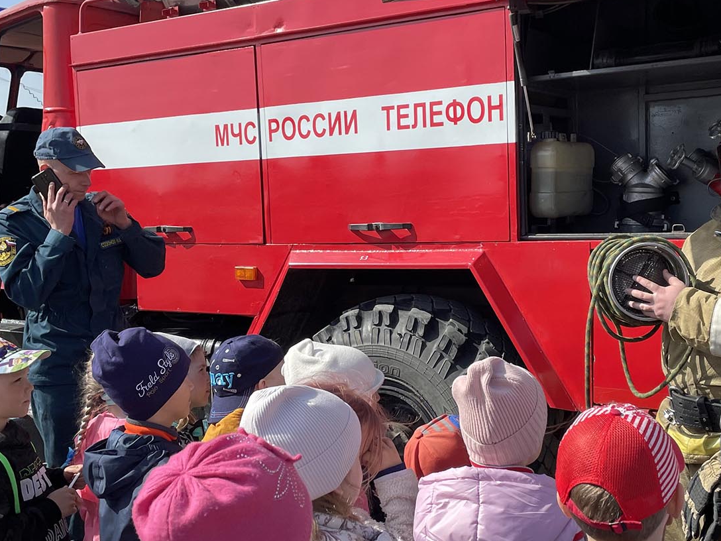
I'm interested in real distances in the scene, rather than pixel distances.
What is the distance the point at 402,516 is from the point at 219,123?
2.77 meters

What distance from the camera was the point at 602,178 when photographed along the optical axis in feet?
14.6

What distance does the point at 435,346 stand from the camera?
3.97 meters

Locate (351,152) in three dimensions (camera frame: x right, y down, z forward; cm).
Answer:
(-4, -54, 426)

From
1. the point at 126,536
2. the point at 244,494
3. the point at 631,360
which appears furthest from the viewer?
the point at 631,360

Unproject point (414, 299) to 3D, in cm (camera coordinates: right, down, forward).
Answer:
(24, 13, 414)

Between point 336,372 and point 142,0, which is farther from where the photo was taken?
point 142,0

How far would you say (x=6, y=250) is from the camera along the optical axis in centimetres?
422

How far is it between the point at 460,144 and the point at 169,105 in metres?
1.69

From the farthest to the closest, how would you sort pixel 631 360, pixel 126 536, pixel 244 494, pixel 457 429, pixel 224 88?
pixel 224 88 → pixel 631 360 → pixel 457 429 → pixel 126 536 → pixel 244 494

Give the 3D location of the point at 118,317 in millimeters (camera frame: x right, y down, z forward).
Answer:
(-1125, 225, 4408)

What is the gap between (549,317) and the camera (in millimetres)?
3756

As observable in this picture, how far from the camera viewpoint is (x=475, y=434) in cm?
213

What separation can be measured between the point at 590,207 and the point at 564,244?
0.56m

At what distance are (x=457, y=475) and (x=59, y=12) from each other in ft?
14.6

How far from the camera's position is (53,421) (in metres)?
4.11

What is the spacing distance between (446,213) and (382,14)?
3.02ft

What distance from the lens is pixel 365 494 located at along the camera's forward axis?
265 cm

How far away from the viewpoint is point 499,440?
83.3 inches

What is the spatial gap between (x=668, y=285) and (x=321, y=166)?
6.31 feet

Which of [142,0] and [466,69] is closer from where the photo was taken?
[466,69]

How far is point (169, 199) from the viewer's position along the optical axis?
491 cm
